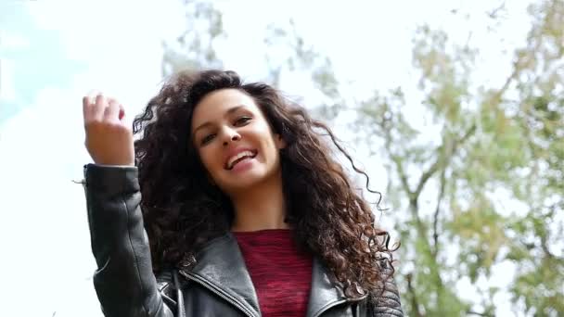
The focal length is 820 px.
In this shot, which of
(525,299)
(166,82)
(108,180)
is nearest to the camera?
(108,180)

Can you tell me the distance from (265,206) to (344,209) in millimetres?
228

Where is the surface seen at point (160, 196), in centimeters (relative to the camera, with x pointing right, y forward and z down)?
(-32, 216, 10)

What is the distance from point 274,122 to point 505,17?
7511 mm

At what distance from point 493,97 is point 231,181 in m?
7.64

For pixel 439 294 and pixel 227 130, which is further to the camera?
pixel 439 294

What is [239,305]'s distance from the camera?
1788 mm

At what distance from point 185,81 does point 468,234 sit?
22.8ft

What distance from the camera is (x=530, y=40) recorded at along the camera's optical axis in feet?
29.6

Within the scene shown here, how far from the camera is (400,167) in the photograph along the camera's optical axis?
9.67 meters

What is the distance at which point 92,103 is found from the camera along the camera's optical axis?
1.39 m

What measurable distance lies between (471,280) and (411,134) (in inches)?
72.1

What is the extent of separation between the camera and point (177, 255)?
1.96 m

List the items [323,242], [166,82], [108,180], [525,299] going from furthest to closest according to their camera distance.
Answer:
[525,299] > [166,82] > [323,242] > [108,180]

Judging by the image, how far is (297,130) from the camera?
2281mm

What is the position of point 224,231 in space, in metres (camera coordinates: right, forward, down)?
(-0.14, 2.06, 0.18)

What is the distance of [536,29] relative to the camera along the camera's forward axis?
8984mm

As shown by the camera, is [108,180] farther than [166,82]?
No

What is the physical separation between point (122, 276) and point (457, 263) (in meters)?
7.92

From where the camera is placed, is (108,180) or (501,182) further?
(501,182)

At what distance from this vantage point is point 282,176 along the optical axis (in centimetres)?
223

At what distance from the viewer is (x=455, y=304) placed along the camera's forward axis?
886 centimetres

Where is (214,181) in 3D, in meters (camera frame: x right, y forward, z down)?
(-0.18, 2.16, 0.06)
